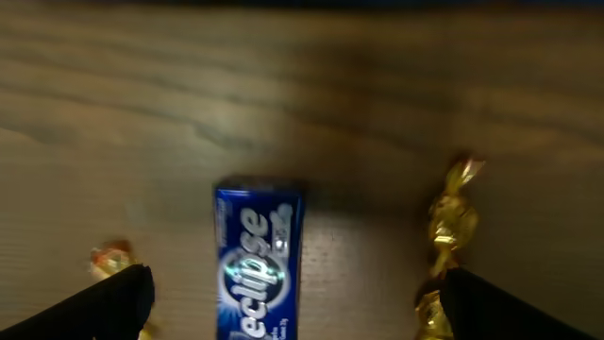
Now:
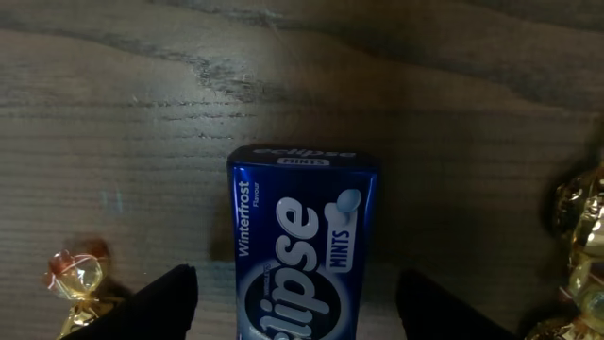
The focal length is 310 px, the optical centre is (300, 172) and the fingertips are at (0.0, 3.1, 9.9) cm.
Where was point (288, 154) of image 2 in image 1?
[250, 181]
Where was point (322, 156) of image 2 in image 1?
[270, 183]
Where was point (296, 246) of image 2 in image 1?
[254, 239]
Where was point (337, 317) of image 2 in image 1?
[281, 287]
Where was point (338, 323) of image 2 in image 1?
[282, 291]
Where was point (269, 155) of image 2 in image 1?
[238, 181]
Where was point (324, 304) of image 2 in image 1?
[273, 278]
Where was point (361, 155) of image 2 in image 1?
[295, 182]
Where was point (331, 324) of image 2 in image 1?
[278, 291]
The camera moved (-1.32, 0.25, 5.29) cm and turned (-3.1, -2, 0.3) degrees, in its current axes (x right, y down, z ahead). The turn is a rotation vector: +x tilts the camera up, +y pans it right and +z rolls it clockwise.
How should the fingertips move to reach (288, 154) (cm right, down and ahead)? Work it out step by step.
In image 1: (250, 181)
Lens distortion: small
Corrected for the turn = (250, 181) rotated by (3.1, 2, -0.3) degrees = (261, 164)
Disparity in x = 261 - 288 = -27 px
Pixels from centre = 261 - 300 = -39 px
Depth = (focal length * move right - pixels from centre * move ahead) / disparity = (310 * (-1.32) - (-39) * 5.29) / (-27) = (-409.2 - (-206.31)) / (-27) = -202.89 / (-27) = 7.5 cm
Right of the camera = (x - centre x) * depth / focal length = (288 - 300) * 7.5 / 310 = -0.3 cm
Down from the camera = (y - centre y) * depth / focal length = (154 - 172) * 7.5 / 310 = -0.4 cm
Offset = (right, down, depth) - fingertips = (-0.3, -0.4, 7.5) - (0.0, 3.1, 9.9) = (-0.3, -3.5, -2.4) cm
Would closing now pinch that exact spot? no
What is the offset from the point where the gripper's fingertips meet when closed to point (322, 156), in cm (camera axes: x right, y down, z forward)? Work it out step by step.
In image 1: (270, 183)
Lens distortion: small
Corrected for the turn = (270, 183) rotated by (3.1, 2, -0.3) degrees = (281, 166)
Disparity in x = 281 - 322 = -41 px
Pixels from centre = 281 - 300 = -19 px
Depth = (focal length * move right - pixels from centre * move ahead) / disparity = (310 * (-1.32) - (-19) * 5.29) / (-41) = (-409.2 - (-100.51)) / (-41) = -308.69 / (-41) = 7.5 cm
Right of the camera = (x - centre x) * depth / focal length = (322 - 300) * 7.5 / 310 = 0.5 cm
Down from the camera = (y - centre y) * depth / focal length = (156 - 172) * 7.5 / 310 = -0.4 cm
Offset = (right, down, depth) - fingertips = (0.5, -0.4, 7.5) - (0.0, 3.1, 9.9) = (0.5, -3.5, -2.4) cm
Would closing now pinch that exact spot? no
